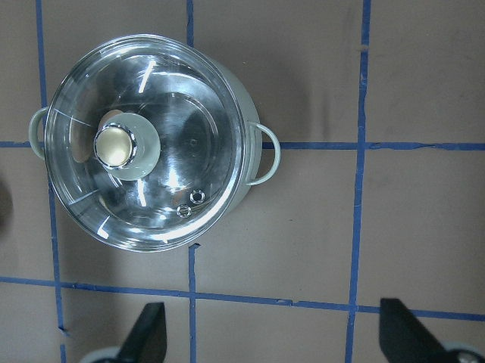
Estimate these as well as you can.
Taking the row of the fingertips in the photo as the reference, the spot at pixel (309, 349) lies below it.
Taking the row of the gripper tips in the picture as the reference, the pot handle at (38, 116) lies above it.
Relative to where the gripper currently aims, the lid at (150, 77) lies 13.7 cm left and 16.1 cm up.
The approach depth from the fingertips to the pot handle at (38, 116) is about 28.5 cm.
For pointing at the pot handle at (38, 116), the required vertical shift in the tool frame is up.
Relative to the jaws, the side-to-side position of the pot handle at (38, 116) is 26.6 cm left.
